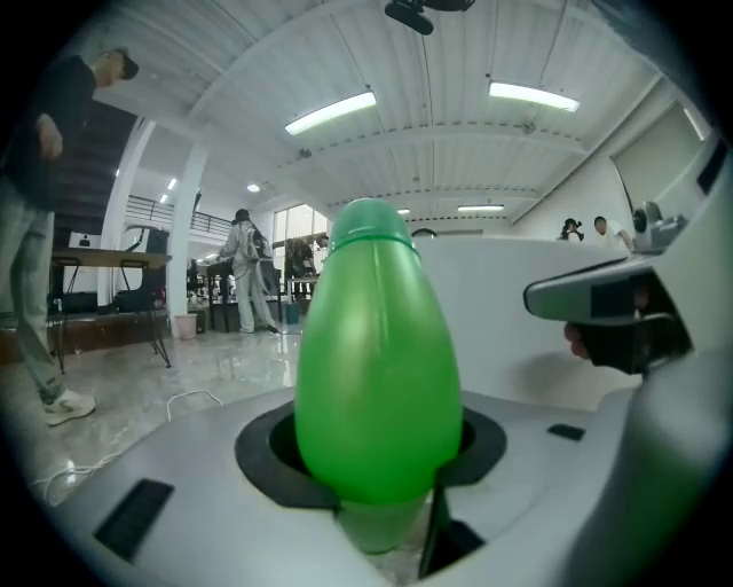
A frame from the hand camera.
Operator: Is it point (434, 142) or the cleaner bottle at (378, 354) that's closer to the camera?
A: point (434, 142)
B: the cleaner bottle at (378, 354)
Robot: B
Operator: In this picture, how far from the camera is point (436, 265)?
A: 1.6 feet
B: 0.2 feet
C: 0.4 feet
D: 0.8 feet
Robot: D
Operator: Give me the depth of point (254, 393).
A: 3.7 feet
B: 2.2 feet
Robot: B
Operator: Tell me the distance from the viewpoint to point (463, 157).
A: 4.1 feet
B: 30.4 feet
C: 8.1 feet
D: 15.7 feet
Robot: C
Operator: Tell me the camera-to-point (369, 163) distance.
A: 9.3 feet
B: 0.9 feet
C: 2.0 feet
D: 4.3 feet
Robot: A
